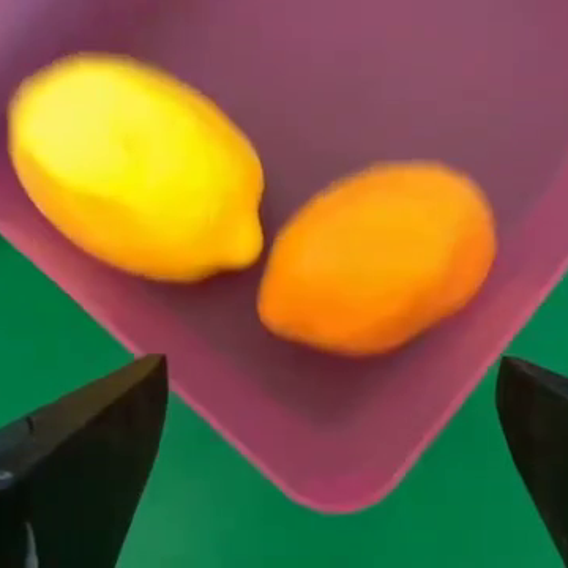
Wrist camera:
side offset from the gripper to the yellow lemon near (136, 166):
left: 5.7 cm
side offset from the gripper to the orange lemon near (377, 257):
right: 1.6 cm
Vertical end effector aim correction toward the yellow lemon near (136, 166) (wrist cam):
up
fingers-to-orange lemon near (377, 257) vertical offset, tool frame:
up: 1.2 cm
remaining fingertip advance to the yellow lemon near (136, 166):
6.1 cm
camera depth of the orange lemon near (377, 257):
15.3 cm
